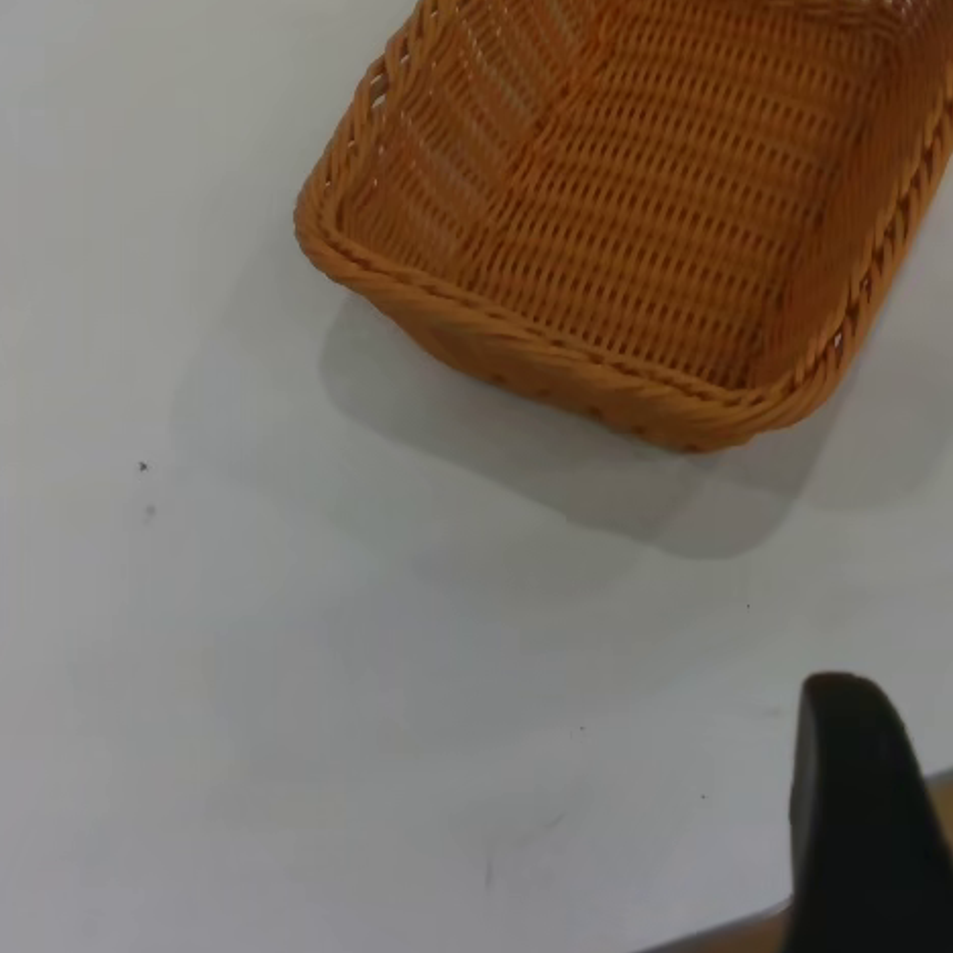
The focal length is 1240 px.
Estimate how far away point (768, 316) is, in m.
0.51
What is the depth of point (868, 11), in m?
0.55
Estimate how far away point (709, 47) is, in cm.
56.9
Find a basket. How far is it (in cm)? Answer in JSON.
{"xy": [632, 196], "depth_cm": 54.1}
